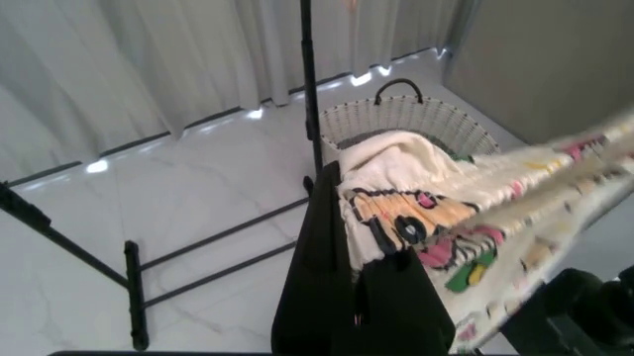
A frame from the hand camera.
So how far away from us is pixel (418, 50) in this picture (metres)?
2.00

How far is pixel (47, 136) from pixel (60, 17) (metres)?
0.50

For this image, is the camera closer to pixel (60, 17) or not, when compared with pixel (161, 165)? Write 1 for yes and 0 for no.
1

